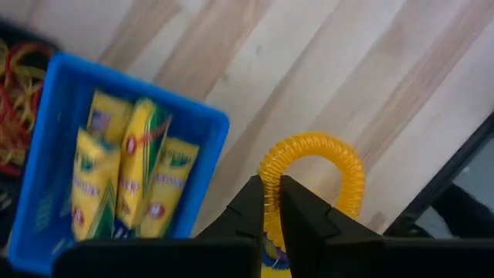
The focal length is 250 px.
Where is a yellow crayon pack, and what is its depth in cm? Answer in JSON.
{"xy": [96, 159], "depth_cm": 16.3}
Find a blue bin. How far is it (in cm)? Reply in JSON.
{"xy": [42, 230], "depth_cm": 18.4}
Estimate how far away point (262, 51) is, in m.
0.21
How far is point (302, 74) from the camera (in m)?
0.22
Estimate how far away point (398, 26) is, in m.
0.21
